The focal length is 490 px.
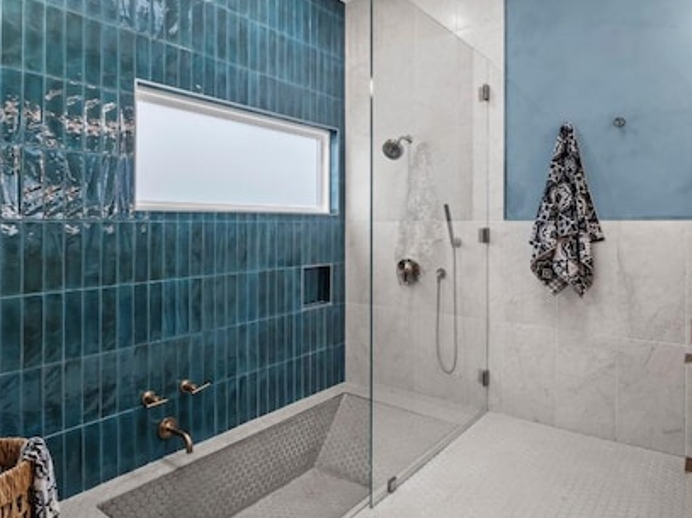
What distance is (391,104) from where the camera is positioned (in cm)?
205

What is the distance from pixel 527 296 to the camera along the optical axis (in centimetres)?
253

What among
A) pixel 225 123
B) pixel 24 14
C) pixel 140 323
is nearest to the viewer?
pixel 24 14

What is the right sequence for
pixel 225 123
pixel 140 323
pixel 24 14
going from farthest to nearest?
pixel 225 123 → pixel 140 323 → pixel 24 14

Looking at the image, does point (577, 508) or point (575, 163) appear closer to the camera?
point (577, 508)

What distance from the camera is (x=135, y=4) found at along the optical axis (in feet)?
6.77

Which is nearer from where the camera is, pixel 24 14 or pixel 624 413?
pixel 24 14

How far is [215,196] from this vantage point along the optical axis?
2.56 metres

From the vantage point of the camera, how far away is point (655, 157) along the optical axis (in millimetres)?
2147

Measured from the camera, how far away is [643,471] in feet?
6.74

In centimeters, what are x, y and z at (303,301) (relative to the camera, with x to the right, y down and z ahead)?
(-25, 25, 298)

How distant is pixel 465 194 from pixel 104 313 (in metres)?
1.77

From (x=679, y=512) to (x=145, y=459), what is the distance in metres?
2.11

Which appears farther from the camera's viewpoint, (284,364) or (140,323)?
(284,364)

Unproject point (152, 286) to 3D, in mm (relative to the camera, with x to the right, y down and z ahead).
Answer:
(-837, 115, 2181)

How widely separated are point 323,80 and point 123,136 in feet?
4.62

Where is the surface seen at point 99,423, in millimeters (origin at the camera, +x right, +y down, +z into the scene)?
(-974, 651, 2022)

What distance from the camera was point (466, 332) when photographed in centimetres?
253

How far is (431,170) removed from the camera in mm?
2290

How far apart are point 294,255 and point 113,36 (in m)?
1.42

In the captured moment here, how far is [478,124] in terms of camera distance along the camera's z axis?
2.61m

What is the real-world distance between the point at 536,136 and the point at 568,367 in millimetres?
1182

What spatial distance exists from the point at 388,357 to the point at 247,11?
189 cm
